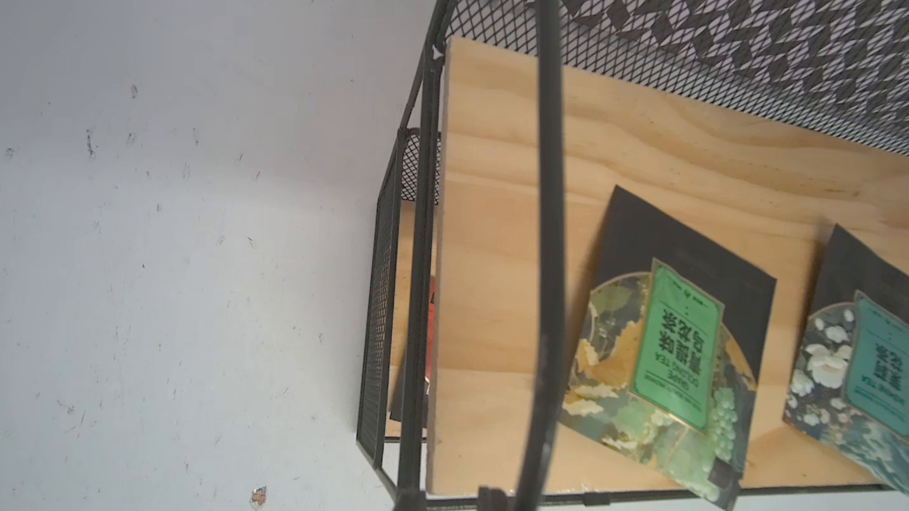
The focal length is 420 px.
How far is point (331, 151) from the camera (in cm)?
31.5
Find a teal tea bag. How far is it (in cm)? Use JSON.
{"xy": [878, 374], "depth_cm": 19.1}
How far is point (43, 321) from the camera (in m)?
0.25
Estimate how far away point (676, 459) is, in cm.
15.6
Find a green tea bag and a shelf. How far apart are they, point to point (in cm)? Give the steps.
Green tea bag: pixel (677, 354), depth ≈ 16.3 cm
Shelf: pixel (510, 131), depth ≈ 17.7 cm
Offset across the image ≈ 10.3 cm
Depth offset = 17.7 - 16.3 = 1.4 cm
Total distance = sqrt(offset across the image^2 + depth offset^2) = sqrt(10.3^2 + 1.4^2) = 10.4 cm
